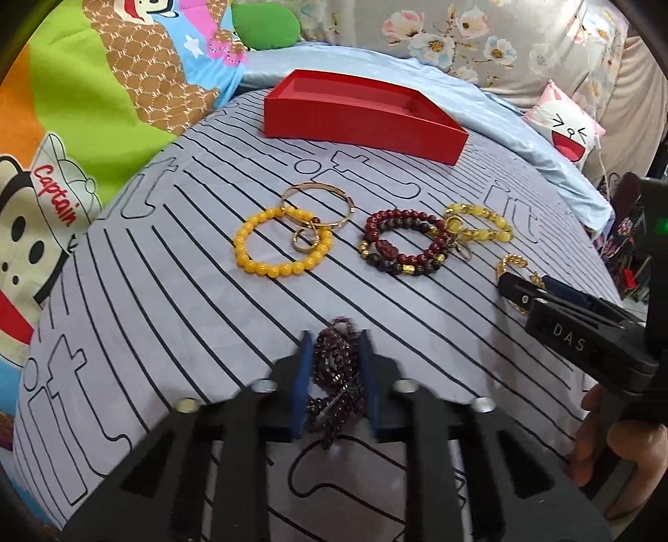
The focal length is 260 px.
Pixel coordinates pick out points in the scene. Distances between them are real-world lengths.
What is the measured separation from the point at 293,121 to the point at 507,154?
1.442ft

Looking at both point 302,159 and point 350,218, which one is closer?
point 350,218

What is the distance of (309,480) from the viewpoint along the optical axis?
85mm

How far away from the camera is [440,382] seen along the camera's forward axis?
12.3 centimetres

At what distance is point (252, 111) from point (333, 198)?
0.787 feet

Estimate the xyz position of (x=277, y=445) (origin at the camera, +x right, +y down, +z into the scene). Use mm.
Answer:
(-25, 78, 94)

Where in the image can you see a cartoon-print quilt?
(83, 104)

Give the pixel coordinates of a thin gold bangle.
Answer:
[319,204]

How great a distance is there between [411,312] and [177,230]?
0.556 ft

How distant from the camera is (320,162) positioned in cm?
23.5

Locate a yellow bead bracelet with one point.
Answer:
(284, 242)

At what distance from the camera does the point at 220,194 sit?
0.188 m

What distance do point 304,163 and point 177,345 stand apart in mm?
194

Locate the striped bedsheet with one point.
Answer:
(188, 300)

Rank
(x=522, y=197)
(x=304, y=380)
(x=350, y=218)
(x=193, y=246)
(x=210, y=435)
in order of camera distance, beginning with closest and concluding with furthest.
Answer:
(x=210, y=435) → (x=304, y=380) → (x=193, y=246) → (x=350, y=218) → (x=522, y=197)

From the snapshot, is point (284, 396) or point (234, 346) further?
point (234, 346)

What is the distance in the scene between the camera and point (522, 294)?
0.449 feet

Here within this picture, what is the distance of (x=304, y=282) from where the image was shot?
0.152 m

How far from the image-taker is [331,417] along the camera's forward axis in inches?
4.04

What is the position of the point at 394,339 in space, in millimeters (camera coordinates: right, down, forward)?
(34, 38, 137)

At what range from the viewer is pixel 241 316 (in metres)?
0.132
